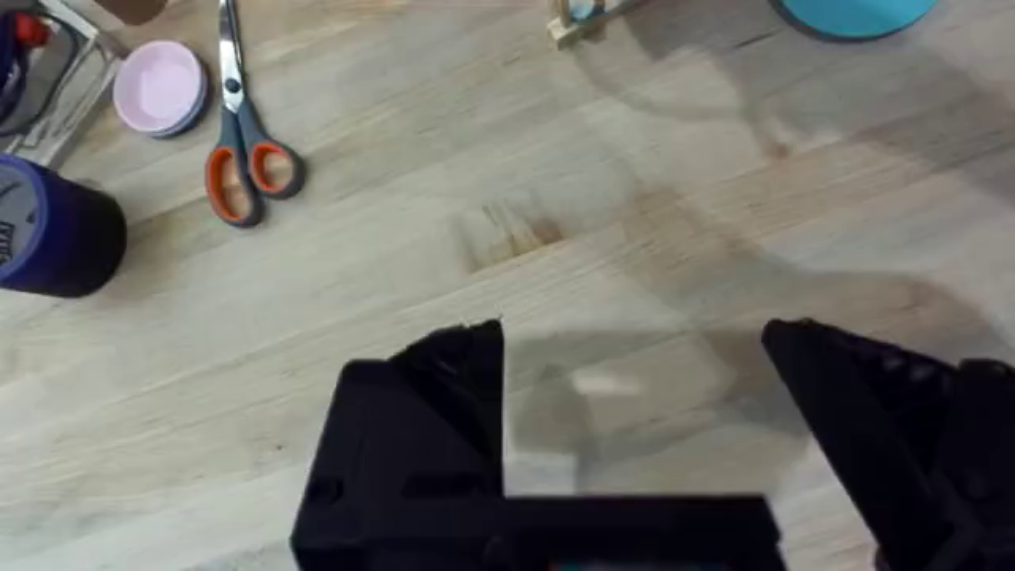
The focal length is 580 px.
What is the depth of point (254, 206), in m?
0.450
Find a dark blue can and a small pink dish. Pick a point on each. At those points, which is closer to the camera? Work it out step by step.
Dark blue can: pixel (56, 230), depth: about 41.3 cm
Small pink dish: pixel (160, 86), depth: about 48.0 cm
Comparison: 41.3 < 48.0
Answer: dark blue can
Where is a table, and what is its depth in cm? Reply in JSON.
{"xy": [635, 238], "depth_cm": 40.6}
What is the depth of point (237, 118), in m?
0.465
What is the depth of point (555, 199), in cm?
42.0
